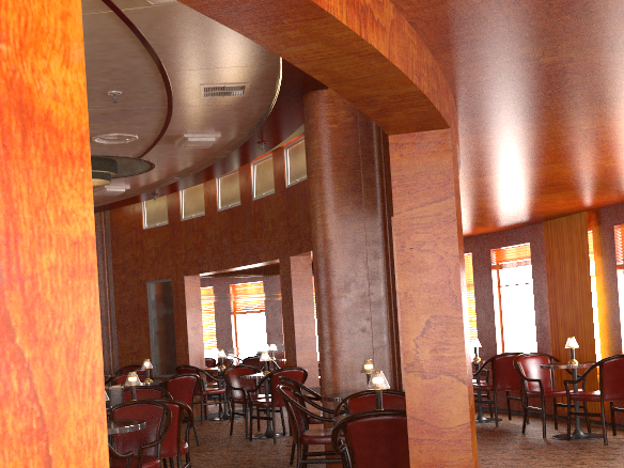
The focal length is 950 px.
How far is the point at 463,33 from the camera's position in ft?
11.3

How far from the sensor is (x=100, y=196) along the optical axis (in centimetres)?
1305

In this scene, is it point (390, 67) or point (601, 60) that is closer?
point (390, 67)

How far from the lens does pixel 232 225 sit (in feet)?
40.6

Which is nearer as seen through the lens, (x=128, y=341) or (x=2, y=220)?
(x=2, y=220)

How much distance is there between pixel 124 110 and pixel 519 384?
533 centimetres

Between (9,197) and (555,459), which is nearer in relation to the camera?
(9,197)

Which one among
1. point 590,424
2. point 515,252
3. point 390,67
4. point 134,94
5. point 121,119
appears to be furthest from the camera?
point 515,252

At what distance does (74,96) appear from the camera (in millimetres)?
1515

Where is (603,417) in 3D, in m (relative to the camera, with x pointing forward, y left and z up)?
(8.59, -2.64, -1.66)

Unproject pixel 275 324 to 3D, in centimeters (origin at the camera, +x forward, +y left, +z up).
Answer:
(1459, 57, -140)

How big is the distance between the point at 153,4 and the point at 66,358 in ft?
14.5

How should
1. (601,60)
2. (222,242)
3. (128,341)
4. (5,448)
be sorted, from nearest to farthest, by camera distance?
1. (5,448)
2. (601,60)
3. (222,242)
4. (128,341)

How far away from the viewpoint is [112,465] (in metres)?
5.83

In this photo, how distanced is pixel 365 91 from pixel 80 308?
6.69ft

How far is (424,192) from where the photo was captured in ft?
13.5

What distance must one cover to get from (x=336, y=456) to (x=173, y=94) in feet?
10.6

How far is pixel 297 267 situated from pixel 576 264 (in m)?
3.07

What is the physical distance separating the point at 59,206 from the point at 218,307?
1256 cm

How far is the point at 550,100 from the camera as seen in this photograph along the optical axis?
4.64 m

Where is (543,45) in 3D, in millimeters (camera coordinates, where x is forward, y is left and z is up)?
(3668, -866, 703)

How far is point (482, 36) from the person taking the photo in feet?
11.5

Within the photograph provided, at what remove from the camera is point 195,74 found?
727 cm
